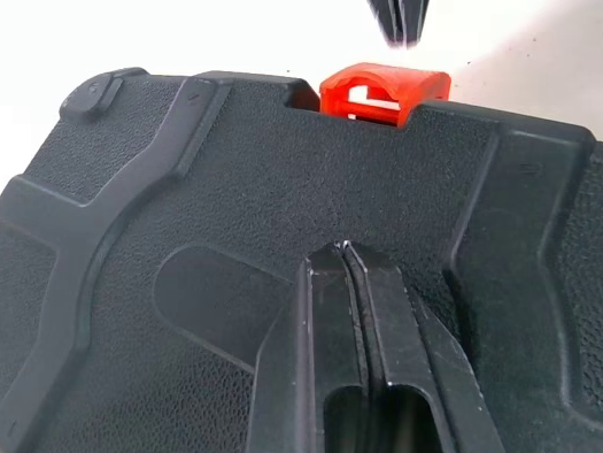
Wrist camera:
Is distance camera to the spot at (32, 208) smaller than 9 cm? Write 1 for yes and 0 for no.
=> 0
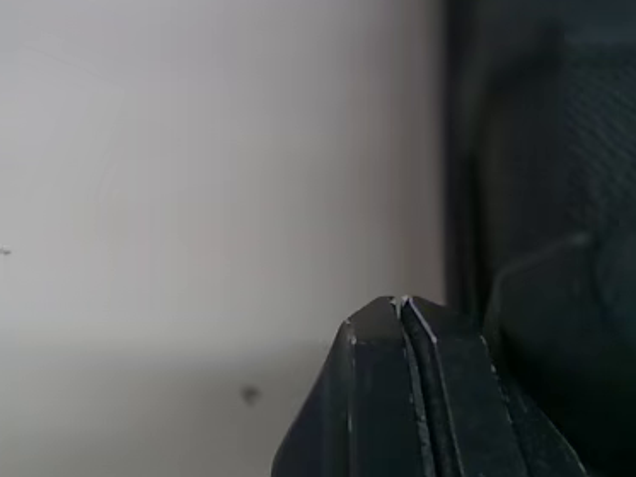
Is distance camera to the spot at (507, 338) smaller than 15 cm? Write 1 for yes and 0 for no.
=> 1
